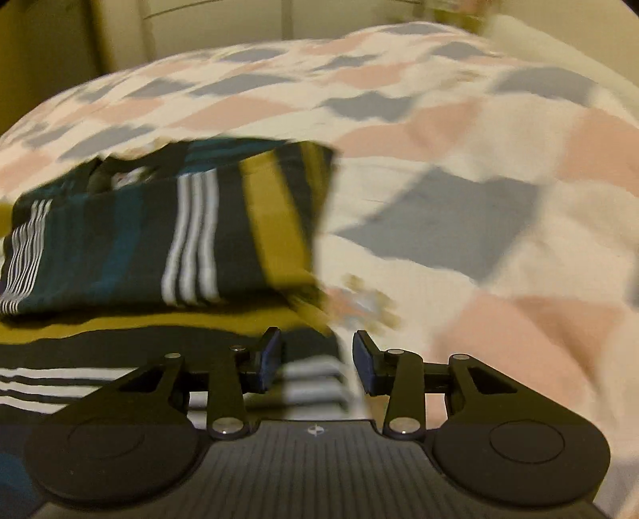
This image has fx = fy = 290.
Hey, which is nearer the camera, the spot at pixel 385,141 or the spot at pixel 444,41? the spot at pixel 385,141
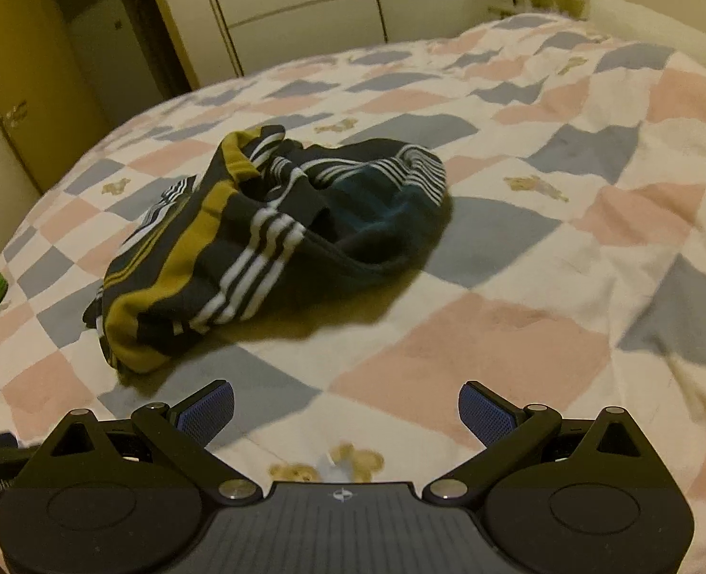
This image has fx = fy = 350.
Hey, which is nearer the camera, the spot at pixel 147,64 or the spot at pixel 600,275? the spot at pixel 600,275
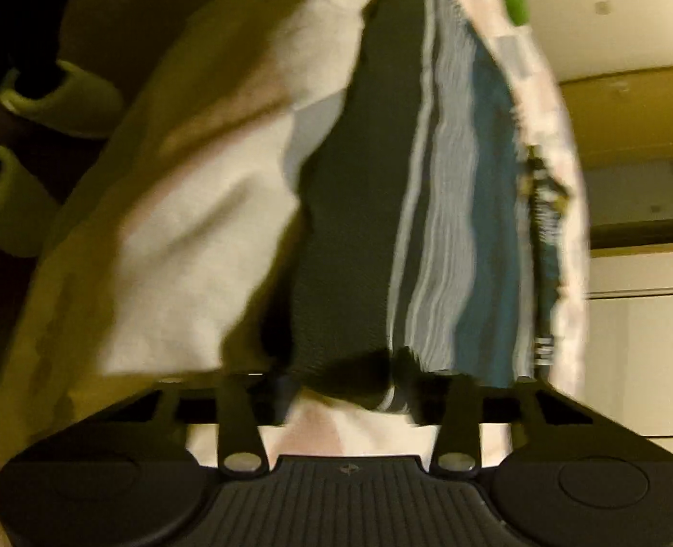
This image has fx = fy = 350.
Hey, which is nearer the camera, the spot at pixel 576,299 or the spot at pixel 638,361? the spot at pixel 576,299
